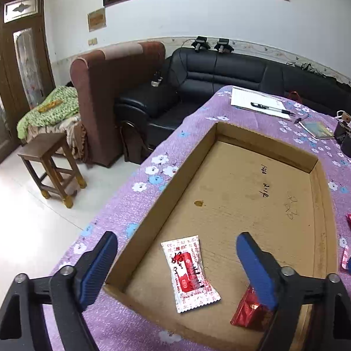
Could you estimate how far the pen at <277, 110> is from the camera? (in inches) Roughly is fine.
18 in or so.
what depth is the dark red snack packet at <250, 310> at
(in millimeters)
It's 109 mm away.
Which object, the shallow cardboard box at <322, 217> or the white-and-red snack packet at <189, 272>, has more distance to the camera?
The shallow cardboard box is deeper.
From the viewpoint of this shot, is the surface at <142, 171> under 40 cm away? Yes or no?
Yes
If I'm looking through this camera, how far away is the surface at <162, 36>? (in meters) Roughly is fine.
Roughly 1.42 m.
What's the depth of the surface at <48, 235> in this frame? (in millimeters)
981 mm from the camera.
